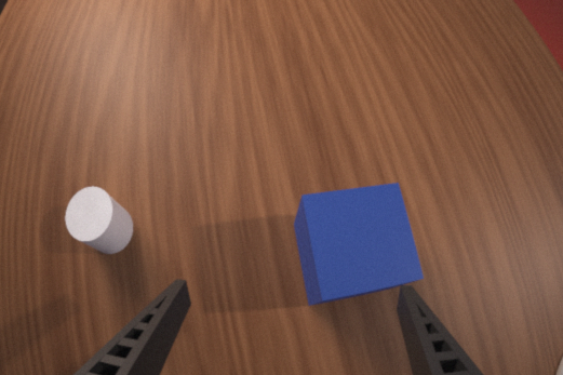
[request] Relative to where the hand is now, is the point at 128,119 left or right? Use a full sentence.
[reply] With respect to the fingers, the point at 128,119 is located on the left.
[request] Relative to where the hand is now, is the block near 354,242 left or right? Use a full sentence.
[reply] With respect to the fingers, the block near 354,242 is located on the right.
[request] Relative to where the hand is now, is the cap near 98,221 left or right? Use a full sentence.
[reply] With respect to the fingers, the cap near 98,221 is located on the left.
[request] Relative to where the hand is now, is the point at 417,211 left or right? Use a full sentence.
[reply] With respect to the fingers, the point at 417,211 is located on the right.
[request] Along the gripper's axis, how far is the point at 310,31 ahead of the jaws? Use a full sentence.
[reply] The point at 310,31 lies ahead of the gripper tips, along the gripper axis, by 19.6 cm.
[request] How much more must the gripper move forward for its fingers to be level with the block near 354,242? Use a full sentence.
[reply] In the gripper's forward direction, the gap from the tips to the block near 354,242 measures 4.1 cm.
